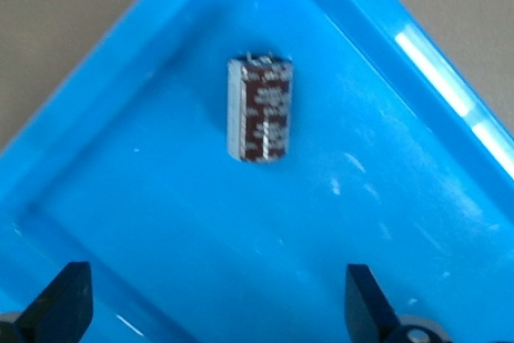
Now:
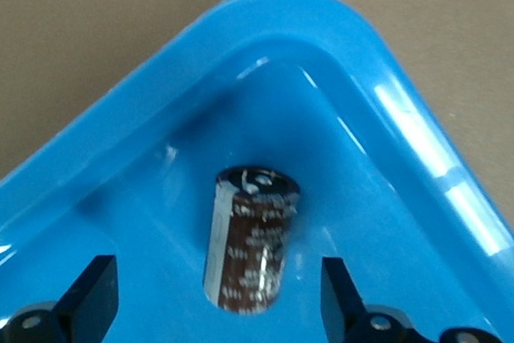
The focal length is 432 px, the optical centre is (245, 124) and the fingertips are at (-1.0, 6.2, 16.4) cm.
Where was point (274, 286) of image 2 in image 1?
[282, 139]
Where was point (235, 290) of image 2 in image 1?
[251, 142]
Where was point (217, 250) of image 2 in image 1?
[234, 114]
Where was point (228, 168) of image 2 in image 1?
[234, 56]
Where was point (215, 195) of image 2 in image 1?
[228, 72]
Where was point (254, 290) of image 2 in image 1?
[266, 140]
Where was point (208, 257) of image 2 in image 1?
[227, 122]
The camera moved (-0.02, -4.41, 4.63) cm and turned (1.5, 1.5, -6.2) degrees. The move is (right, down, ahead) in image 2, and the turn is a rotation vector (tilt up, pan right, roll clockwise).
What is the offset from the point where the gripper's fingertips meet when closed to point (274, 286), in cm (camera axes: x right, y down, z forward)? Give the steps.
Same point in image 1: (282, 139)
Lens distortion: small
Without the rotation = (282, 139) rotated by (-1.5, -1.5, 6.2) degrees = (268, 154)
Shift in y = 154 - 286 = -132 px
Pixels from centre = 154 - 124 = 30 px
Depth = (focal length * move down - pixels from centre * move ahead) / shift = (432 * (-4.41) - 30 * 4.63) / (-132) = (-1905.12 - 138.9) / (-132) = -2044.02 / (-132) = 15.5 cm
Right of the camera = (x - centre x) * depth / focal length = (274 - 245) * 15.5 / 432 = 1.0 cm
Down from the camera = (y - centre y) * depth / focal length = (286 - 124) * 15.5 / 432 = 5.8 cm
Offset = (right, down, depth) - fingertips = (1.0, 5.8, 15.5) - (-1.0, 6.2, 16.4) = (2.0, -0.4, -0.9) cm
Between the fingers? maybe
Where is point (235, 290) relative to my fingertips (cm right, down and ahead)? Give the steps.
Same point in image 1: (251, 142)
Lens distortion: small
Without the rotation = (251, 142) rotated by (-1.5, -1.5, 6.2) degrees = (237, 153)
Shift in y = 153 - 290 = -137 px
Pixels from centre = 153 - 124 = 29 px
Depth = (focal length * move down - pixels from centre * move ahead) / shift = (432 * (-4.41) - 29 * 4.63) / (-137) = (-1905.12 - 134.27) / (-137) = -2039.39 / (-137) = 14.9 cm
Right of the camera = (x - centre x) * depth / focal length = (235 - 245) * 14.9 / 432 = -0.3 cm
Down from the camera = (y - centre y) * depth / focal length = (290 - 124) * 14.9 / 432 = 5.7 cm
Offset = (right, down, depth) - fingertips = (-0.3, 5.7, 14.9) - (-1.0, 6.2, 16.4) = (0.7, -0.5, -1.5) cm
Between the fingers? yes
